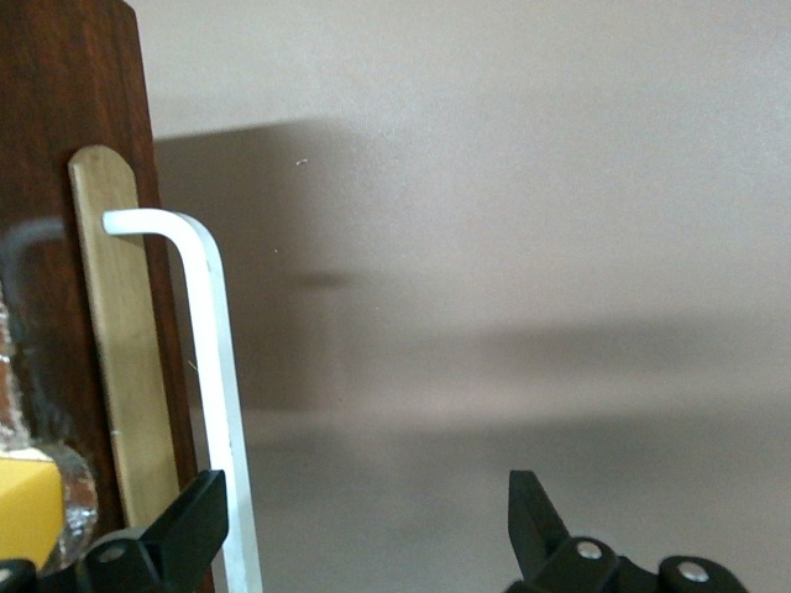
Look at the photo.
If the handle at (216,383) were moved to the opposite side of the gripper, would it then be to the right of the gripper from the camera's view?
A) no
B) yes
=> B
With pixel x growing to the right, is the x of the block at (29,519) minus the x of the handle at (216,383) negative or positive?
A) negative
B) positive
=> A
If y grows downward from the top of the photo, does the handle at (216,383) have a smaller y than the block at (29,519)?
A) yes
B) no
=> A
